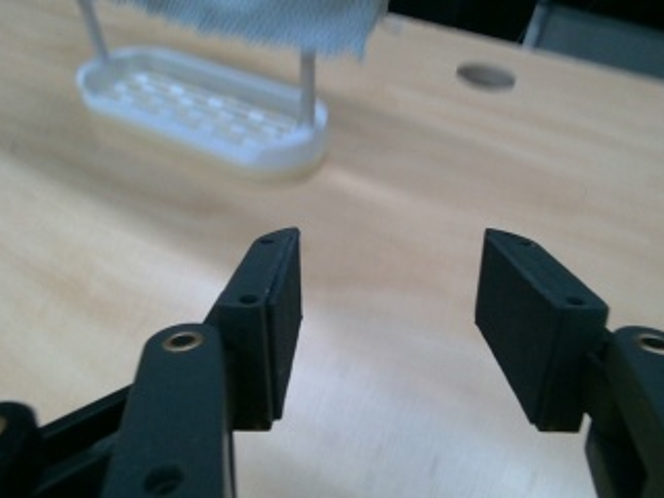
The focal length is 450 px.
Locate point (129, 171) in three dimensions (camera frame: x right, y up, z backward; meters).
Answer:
(-0.114, 0.044, -0.260)

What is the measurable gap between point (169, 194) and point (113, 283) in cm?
6.4

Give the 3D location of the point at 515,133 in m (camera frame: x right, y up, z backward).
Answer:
(0.128, 0.080, -0.307)

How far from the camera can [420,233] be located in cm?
23.3

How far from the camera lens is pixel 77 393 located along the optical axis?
16.6 centimetres

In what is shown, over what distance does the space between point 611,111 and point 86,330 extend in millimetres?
379

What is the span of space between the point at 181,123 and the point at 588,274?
242mm

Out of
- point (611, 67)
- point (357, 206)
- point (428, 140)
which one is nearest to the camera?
point (357, 206)

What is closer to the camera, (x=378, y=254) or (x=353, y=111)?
(x=378, y=254)

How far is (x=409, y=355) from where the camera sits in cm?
18.3

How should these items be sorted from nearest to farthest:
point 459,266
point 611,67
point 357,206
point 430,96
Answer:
1. point 459,266
2. point 357,206
3. point 430,96
4. point 611,67

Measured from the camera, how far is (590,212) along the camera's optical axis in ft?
0.823

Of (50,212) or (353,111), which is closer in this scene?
(50,212)

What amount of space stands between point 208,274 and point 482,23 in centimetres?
195.0

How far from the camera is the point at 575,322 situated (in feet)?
0.239

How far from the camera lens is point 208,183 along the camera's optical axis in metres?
0.255

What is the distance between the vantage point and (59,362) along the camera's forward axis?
0.175 meters

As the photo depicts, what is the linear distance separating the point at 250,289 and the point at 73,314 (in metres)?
0.144

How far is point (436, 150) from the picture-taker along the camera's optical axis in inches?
11.38

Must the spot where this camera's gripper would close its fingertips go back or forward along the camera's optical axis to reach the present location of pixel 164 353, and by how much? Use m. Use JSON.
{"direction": "back", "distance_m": 0.043}

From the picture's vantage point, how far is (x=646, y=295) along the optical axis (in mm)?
209

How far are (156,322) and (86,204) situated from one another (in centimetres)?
9.1

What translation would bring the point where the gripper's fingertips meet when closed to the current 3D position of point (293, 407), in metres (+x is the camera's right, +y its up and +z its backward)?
(-0.028, -0.050, -0.054)

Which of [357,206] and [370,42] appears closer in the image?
[357,206]

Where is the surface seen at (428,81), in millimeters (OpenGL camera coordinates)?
(78, 134, -357)

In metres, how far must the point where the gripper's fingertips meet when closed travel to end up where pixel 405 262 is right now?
0.109

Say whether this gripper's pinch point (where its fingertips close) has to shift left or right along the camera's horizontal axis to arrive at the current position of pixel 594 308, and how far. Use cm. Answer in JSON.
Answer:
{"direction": "right", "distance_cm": 2.9}
